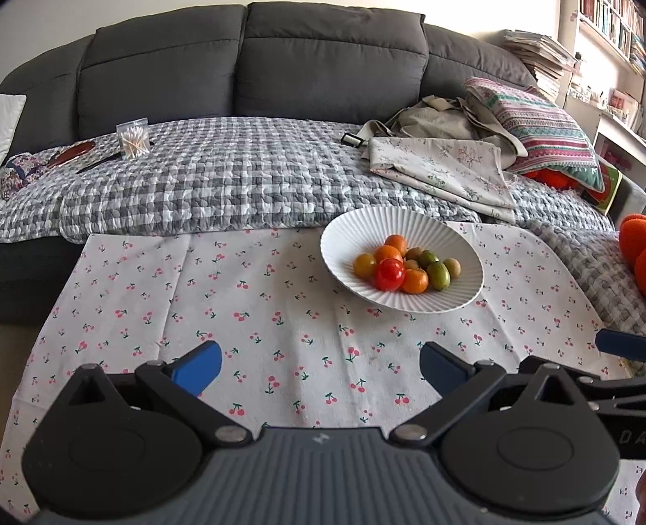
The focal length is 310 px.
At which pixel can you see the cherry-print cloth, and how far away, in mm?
[262, 325], 324 mm

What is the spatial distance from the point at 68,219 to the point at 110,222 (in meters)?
0.099

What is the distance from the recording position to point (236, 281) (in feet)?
1.209

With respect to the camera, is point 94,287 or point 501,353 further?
point 94,287

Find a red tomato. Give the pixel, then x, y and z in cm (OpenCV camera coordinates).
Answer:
(389, 274), at (7.5, 1.3, 33.5)

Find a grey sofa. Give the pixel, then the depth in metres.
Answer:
(324, 65), 0.774 metres

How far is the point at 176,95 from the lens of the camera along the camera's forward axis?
0.752 m

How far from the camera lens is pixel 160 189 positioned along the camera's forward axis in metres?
0.426

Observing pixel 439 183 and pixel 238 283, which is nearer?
pixel 238 283

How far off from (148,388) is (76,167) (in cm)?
78.2

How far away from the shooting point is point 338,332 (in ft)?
1.052

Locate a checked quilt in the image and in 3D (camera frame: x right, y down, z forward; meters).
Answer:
[242, 181], at (-0.126, -0.127, 0.457)

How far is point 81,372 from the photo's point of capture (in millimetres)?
70

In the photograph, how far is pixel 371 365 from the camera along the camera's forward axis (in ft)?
0.966

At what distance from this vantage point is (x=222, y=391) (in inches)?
10.13

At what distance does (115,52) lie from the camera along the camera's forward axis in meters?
0.665

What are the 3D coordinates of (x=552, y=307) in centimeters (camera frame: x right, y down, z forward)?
(34.4, 6.4, 35.9)

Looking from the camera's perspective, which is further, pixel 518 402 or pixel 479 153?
pixel 479 153

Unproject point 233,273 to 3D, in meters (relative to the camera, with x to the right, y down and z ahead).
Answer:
(-0.114, 0.013, 0.379)

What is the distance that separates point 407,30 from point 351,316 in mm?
968

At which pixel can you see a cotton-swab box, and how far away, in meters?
(133, 138), 0.509 meters

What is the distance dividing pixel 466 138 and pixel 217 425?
0.783 meters

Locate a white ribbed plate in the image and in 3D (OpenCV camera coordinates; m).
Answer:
(353, 230), at (0.043, -0.045, 0.429)
